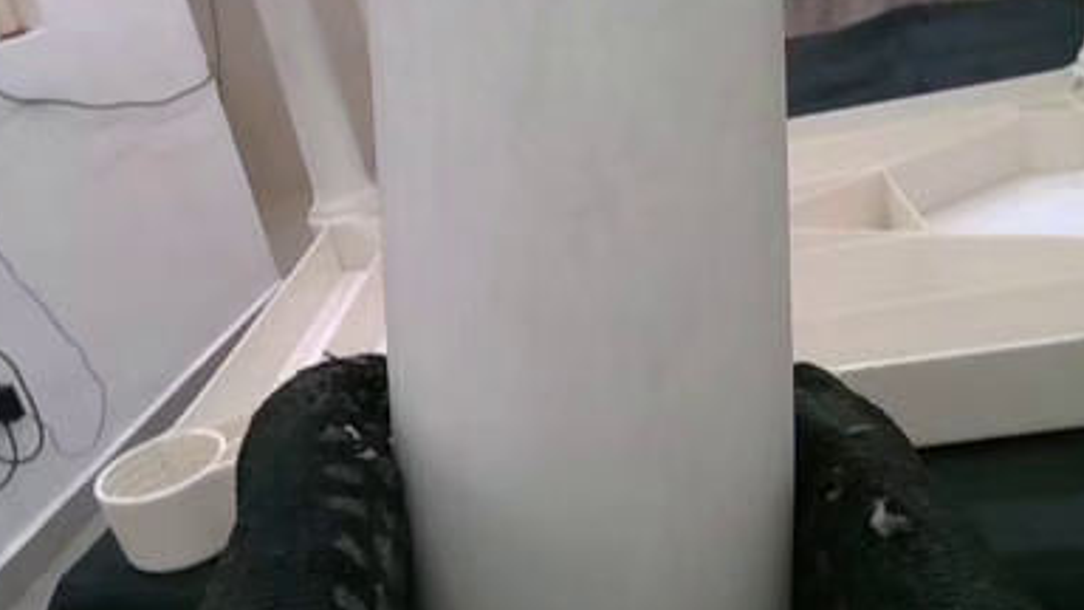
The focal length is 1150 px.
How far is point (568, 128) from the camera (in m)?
0.071
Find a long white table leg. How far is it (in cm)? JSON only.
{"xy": [577, 255], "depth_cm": 7.1}
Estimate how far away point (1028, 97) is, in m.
0.600
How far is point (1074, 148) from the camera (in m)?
0.550
